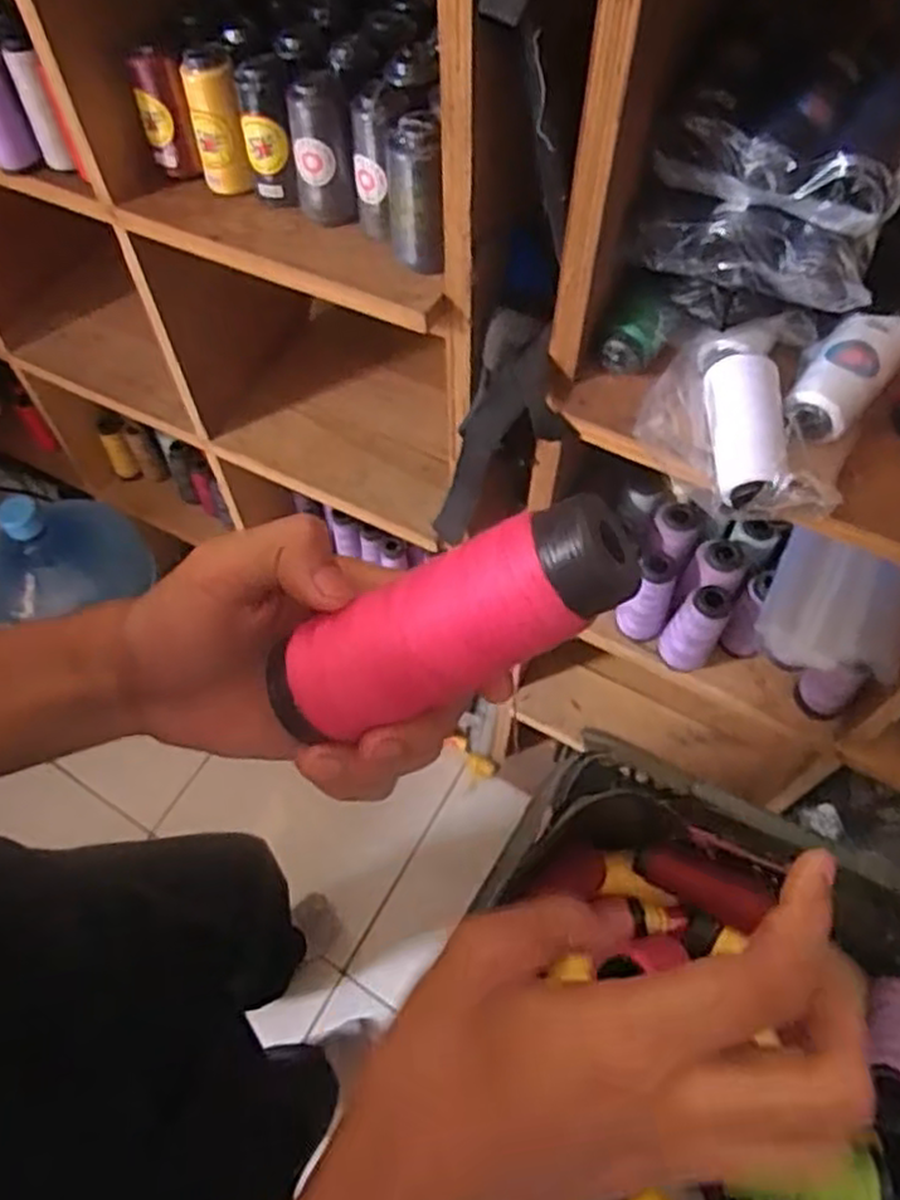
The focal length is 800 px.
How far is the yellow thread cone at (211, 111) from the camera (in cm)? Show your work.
Endpoints: (200, 45), (231, 197)
Physical size: about 12.9 cm
Size in pixels = sqrt((231 - 200)^2 + (197 - 45)^2) = 155 px
Distance from the camera = focal length * physical size / size in pixels = 800 * 12.9 / 155 = 66.6 cm
